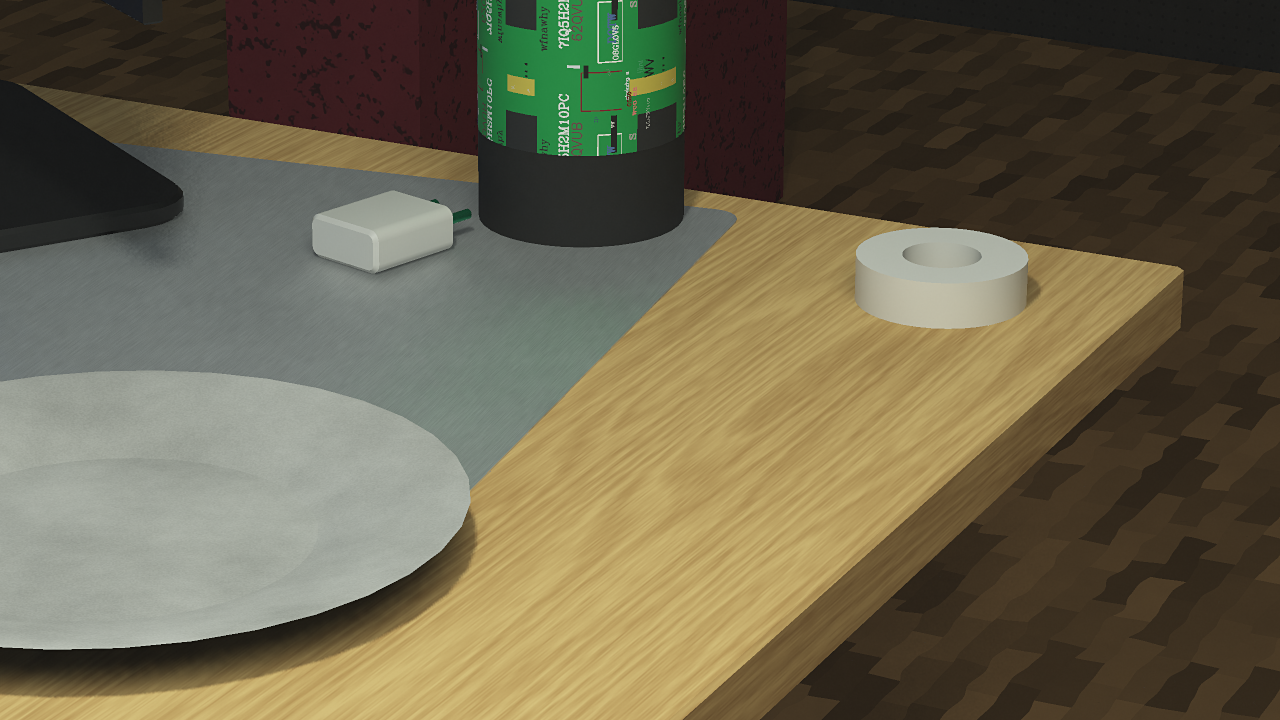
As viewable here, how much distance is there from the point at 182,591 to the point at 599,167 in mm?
391

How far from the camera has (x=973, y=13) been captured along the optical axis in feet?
14.575

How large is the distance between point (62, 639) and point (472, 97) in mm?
2023

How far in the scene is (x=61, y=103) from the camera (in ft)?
5.943

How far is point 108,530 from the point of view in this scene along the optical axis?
1321 millimetres

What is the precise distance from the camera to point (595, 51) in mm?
1589

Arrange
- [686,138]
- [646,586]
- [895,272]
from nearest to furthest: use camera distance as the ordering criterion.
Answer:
[646,586] < [895,272] < [686,138]

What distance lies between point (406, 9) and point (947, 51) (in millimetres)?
1358

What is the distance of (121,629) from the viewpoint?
1.227 meters

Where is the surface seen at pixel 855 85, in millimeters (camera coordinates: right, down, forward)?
(235, -300, 4224)

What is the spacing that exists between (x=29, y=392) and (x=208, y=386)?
6.5 cm

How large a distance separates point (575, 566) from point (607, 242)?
334mm

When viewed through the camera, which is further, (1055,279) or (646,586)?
(1055,279)

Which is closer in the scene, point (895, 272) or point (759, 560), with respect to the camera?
point (759, 560)

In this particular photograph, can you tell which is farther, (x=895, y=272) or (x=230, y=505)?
(x=895, y=272)

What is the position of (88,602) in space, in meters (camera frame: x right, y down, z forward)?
(-0.180, 0.079, 1.265)

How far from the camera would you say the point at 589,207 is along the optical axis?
5.290ft

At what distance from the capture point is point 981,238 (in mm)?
1576

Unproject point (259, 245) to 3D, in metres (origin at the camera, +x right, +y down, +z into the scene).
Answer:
(-0.159, -0.048, 1.618)

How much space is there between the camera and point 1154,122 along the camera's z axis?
410.2 cm

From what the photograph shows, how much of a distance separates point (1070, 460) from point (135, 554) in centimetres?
197.0

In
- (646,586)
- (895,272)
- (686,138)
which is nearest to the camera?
(646,586)

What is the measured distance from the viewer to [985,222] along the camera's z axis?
3783 mm
